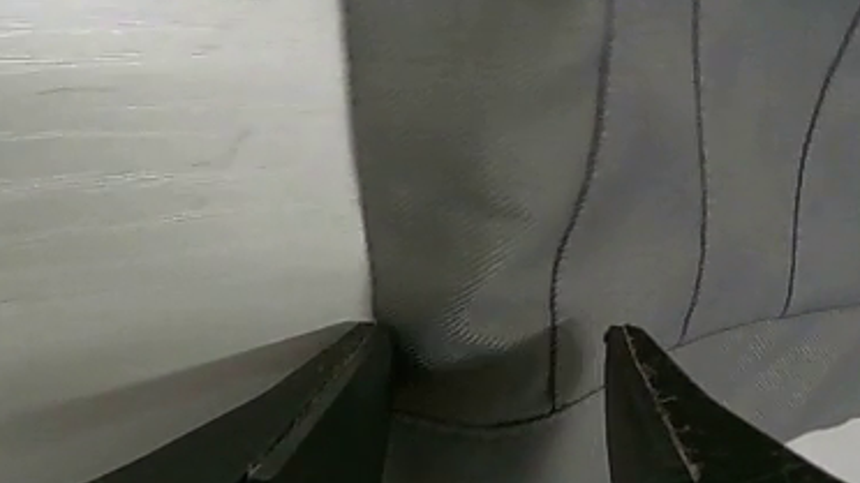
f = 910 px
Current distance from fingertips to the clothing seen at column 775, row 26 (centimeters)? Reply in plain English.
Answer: Distance from the fingertips to the clothing seen at column 775, row 26: 9 cm.
